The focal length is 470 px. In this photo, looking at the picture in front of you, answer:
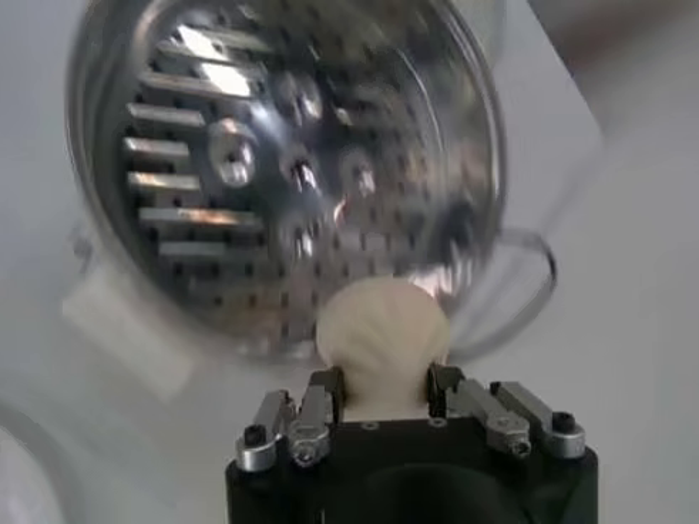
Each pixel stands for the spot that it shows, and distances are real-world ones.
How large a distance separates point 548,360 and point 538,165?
29.1 centimetres

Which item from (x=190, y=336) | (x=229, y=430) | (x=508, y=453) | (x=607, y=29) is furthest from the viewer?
(x=607, y=29)

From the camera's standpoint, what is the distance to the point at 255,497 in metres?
0.13

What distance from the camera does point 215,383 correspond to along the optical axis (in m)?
0.49

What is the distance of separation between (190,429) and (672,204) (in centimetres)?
66.5

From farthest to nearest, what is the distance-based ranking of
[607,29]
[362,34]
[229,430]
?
[607,29], [229,430], [362,34]

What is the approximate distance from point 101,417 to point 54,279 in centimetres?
13.7

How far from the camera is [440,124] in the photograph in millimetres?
377

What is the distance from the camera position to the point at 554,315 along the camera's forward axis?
0.57 m

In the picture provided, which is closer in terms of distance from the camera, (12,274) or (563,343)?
(12,274)

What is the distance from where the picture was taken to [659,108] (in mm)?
746

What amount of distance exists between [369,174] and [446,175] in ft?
0.21

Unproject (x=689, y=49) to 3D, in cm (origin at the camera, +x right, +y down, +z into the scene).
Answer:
(58.5, -36.6, 78.9)

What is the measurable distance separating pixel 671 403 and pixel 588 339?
153mm

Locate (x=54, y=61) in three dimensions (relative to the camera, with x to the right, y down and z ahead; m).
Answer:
(-0.267, -0.181, 0.433)

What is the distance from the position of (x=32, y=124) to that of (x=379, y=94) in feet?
1.02

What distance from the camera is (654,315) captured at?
575 mm

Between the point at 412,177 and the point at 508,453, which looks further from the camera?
the point at 412,177

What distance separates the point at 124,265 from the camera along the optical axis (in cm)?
26.7

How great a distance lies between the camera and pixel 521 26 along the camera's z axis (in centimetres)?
67.8

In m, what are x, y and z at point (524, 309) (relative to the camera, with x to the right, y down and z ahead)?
(0.229, 0.062, 0.607)

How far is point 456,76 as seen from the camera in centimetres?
35.7

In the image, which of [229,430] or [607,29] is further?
[607,29]
